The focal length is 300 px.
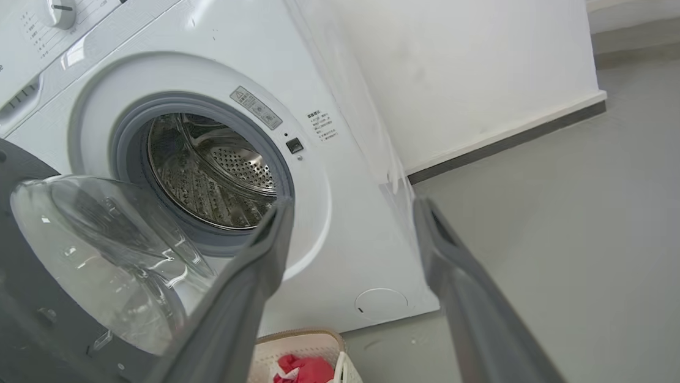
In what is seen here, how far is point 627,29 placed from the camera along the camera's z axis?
1170 millimetres

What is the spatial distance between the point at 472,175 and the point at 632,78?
2.251 feet

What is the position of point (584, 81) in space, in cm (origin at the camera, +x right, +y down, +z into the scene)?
(76.1, -34.3, 90.1)

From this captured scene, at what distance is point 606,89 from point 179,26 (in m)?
1.341

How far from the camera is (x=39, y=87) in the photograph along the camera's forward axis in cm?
48.1

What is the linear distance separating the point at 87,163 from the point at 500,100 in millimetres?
1087

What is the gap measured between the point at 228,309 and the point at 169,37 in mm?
469

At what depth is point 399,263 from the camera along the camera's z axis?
0.580 m

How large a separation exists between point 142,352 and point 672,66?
160.6cm

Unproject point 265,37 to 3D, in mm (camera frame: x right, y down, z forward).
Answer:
(-98, -203, 399)

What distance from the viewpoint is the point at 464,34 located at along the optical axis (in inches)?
34.15

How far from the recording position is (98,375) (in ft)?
0.801

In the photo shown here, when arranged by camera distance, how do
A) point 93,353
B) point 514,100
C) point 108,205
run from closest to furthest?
1. point 93,353
2. point 108,205
3. point 514,100

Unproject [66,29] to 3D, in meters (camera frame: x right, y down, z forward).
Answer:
(-0.404, -0.238, 0.437)

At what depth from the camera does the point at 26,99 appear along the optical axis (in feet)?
1.619

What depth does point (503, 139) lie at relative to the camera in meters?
1.015

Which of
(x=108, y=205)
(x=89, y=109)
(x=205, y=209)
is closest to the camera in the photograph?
(x=108, y=205)

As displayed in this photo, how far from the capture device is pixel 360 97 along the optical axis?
67.3cm

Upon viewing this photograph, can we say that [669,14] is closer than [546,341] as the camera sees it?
No

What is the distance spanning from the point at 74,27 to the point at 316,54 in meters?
0.359

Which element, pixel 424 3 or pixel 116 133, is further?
pixel 424 3

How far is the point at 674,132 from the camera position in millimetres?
732
